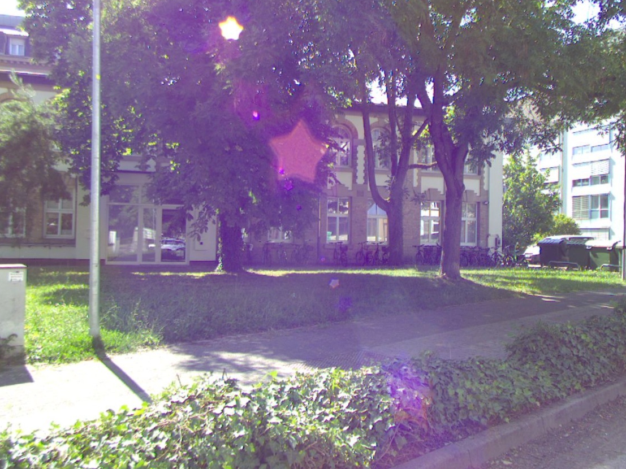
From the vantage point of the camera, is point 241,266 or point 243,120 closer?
point 243,120

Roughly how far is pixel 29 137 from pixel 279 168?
847cm

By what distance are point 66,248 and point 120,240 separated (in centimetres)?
265

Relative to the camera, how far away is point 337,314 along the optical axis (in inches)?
359

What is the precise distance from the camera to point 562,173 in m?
56.5

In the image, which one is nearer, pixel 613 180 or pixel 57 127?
pixel 57 127

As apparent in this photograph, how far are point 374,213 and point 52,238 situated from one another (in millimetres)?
14870

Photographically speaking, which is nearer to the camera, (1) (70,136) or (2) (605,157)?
(1) (70,136)

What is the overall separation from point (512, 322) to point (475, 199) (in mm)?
21645

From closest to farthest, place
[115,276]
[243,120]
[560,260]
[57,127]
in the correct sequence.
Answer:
[243,120] < [115,276] < [57,127] < [560,260]

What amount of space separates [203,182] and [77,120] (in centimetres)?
786

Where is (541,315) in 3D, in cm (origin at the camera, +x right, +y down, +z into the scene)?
(381, 130, 945)

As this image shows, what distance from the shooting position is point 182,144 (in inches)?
479

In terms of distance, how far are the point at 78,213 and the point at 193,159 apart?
39.8 ft

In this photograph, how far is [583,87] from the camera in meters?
11.2

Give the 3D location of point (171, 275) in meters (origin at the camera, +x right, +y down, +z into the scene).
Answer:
(-4.24, 1.18, 16.73)

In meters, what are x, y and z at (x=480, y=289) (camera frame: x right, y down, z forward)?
(3.85, 1.22, 12.99)

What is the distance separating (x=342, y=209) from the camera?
99.8ft

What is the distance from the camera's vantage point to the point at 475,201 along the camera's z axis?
29514mm

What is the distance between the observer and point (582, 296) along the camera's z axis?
12337 millimetres

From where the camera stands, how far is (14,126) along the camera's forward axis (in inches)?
676

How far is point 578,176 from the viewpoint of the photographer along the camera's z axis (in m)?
54.7

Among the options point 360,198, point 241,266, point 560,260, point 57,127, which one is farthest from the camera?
point 360,198
